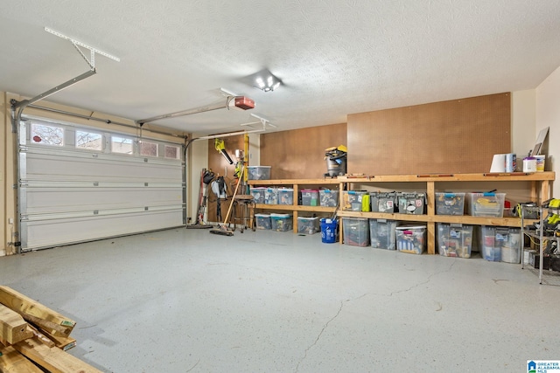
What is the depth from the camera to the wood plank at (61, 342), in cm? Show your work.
Edge pixels: (42, 333), (76, 341)
Physical size across the view ~ 20.8 cm
Size in pixels = sqrt((76 - 42)**2 + (341 - 333)**2) = 35 px
Focal length ~ 260 px
Distance from the camera = focal length * physical size / size in pixels = 260 * 20.8 / 35 = 154.5 cm
